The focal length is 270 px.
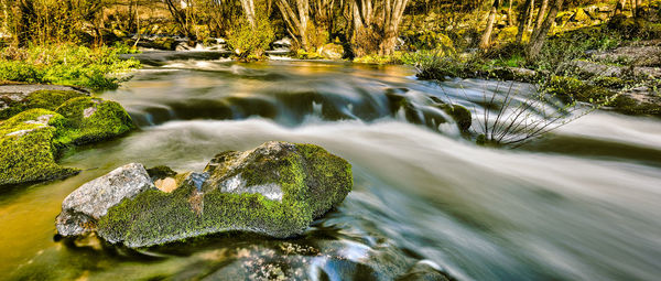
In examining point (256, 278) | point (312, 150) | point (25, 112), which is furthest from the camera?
point (25, 112)

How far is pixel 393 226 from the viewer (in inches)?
103

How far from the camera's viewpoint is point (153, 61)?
13.1 metres

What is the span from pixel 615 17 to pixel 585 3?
1169 cm

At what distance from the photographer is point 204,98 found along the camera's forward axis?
21.4 ft

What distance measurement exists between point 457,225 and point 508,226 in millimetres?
585

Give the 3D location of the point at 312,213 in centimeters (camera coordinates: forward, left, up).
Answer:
(224, 15, -60)

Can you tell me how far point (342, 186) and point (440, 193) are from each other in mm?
1682

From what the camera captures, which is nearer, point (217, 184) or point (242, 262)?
point (242, 262)

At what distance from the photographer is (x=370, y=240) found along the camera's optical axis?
222cm

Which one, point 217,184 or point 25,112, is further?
point 25,112

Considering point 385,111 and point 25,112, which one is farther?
point 385,111

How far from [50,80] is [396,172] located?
300 inches

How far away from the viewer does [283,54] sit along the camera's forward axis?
1825cm

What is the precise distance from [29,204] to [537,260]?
4373mm

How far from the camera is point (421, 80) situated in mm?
9922

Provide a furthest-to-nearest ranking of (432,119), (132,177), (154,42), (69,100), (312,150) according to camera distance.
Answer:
(154,42), (432,119), (69,100), (312,150), (132,177)

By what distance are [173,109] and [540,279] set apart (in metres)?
6.37

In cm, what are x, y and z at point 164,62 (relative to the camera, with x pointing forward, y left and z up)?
(1316, 811, 383)

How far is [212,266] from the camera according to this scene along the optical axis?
68.0 inches

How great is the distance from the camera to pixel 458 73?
10648mm

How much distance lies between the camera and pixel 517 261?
2377mm

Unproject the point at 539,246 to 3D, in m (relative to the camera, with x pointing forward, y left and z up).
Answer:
(2.59, -2.01, -1.02)
